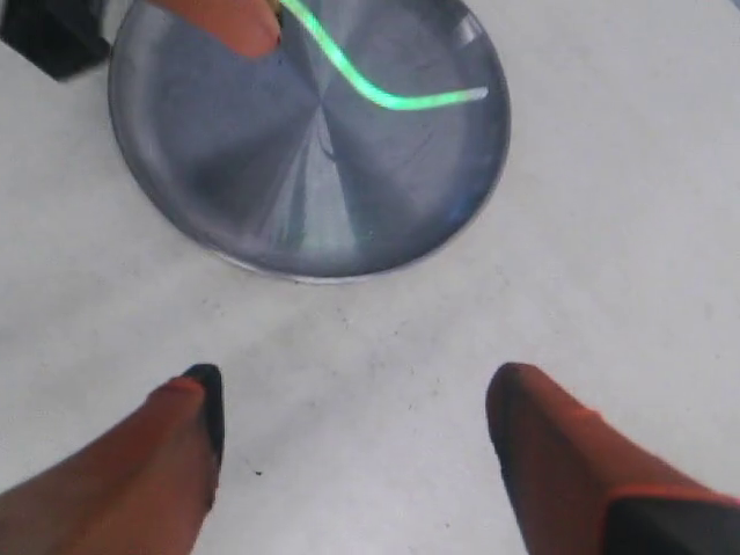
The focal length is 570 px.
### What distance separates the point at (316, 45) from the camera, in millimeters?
Its depth is about 387 millimeters.

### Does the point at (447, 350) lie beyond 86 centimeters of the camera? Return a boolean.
false

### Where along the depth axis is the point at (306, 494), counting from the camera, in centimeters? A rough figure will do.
I'd say 32 centimeters.

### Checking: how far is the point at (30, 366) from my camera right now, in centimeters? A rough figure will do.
It's about 31 centimeters away.

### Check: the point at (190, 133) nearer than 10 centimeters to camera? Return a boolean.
false

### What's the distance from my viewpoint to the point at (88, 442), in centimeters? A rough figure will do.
It's roughly 30 centimeters from the lens.

